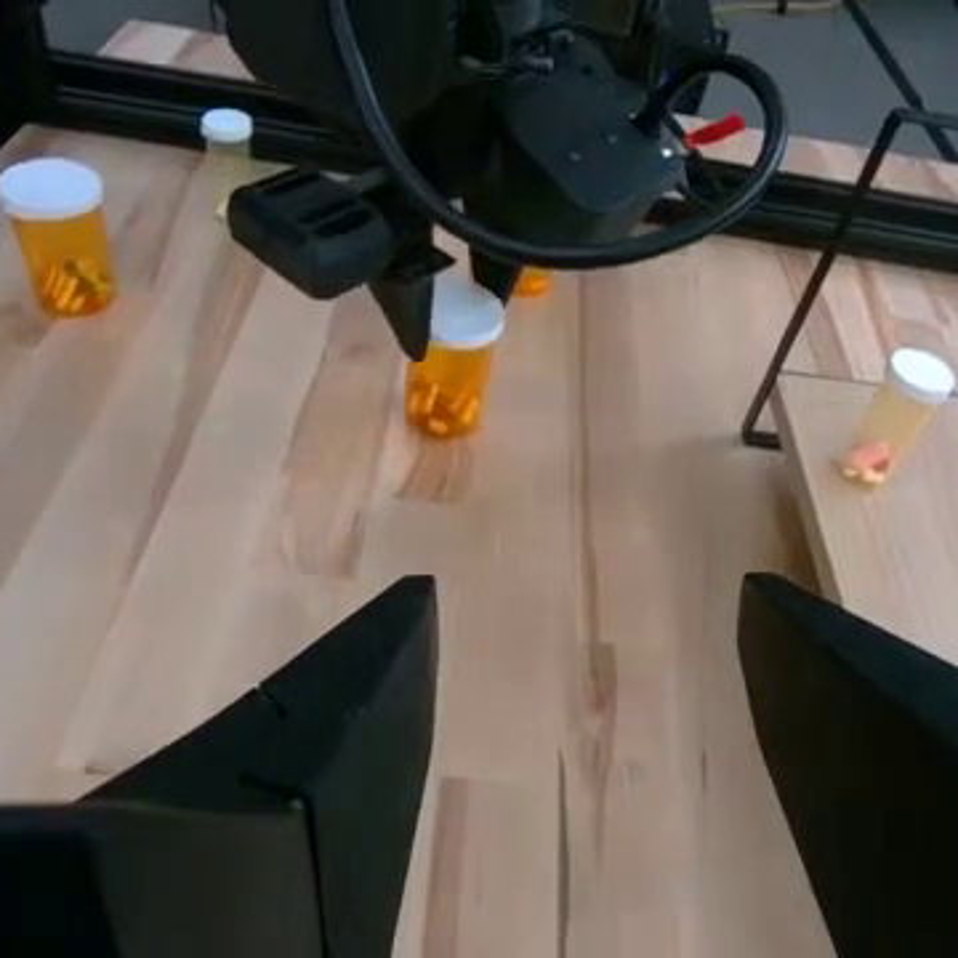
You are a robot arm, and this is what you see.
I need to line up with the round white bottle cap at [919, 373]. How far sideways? It's 14.5 cm to the right.
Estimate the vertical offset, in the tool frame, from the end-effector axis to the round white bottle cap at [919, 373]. Move the gripper 2.9 cm down.
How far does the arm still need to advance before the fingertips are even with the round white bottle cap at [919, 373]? Around 24.1 cm forward.
